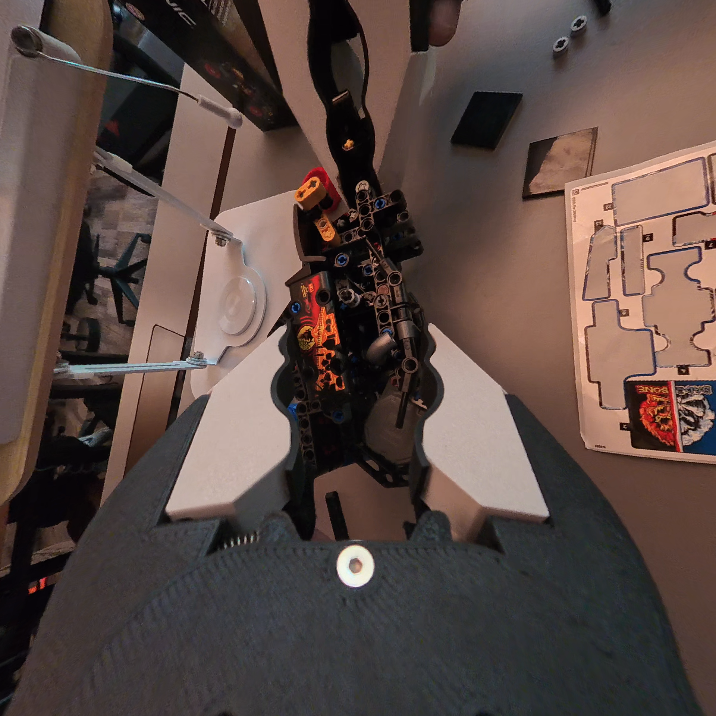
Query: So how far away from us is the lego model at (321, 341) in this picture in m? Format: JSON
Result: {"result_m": 0.13}
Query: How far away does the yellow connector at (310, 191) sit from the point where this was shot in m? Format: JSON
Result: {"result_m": 0.15}
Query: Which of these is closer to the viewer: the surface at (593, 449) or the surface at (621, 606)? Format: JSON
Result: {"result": "surface at (621, 606)"}
